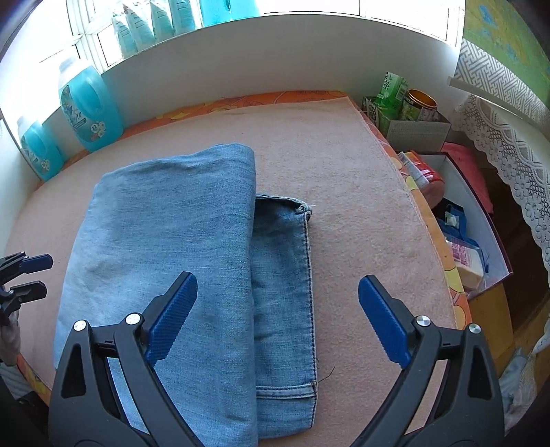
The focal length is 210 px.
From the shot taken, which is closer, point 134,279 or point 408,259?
point 134,279

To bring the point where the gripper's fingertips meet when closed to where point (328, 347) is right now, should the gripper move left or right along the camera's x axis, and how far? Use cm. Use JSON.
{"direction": "right", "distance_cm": 3.7}

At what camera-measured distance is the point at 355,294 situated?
15.4 cm

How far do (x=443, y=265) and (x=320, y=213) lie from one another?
142mm

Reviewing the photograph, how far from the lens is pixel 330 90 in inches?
15.98

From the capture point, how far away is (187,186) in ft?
0.502

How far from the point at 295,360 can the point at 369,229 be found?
134 mm

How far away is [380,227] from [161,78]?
50.2 cm

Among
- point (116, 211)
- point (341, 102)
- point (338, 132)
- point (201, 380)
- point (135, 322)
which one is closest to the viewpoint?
point (135, 322)

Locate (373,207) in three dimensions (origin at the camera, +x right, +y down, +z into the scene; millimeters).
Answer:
(102, -11, 205)

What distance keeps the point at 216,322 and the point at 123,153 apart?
1.298 ft

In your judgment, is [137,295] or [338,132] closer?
[137,295]

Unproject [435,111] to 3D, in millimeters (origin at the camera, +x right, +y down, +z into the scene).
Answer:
(327, -219, 304)

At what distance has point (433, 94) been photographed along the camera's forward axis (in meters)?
0.371

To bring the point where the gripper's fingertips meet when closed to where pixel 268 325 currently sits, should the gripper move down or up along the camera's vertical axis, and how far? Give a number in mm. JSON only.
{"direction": "down", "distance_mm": 36}

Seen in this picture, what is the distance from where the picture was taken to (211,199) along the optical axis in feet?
0.472

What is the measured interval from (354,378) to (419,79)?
592 millimetres

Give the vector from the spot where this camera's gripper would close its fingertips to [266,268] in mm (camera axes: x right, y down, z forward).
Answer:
(-8, 1, 25)

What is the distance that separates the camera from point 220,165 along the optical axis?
5.89 inches

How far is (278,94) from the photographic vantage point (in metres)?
0.399

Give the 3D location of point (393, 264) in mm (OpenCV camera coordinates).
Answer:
(105, 41, 166)

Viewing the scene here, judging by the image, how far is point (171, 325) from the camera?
7.4cm

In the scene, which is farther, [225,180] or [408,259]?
[408,259]

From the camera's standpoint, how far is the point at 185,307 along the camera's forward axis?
9.1 centimetres

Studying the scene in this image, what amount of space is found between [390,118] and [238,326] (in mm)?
432

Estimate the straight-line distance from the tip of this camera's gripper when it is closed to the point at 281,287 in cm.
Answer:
2.2

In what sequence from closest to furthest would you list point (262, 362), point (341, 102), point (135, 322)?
1. point (135, 322)
2. point (262, 362)
3. point (341, 102)
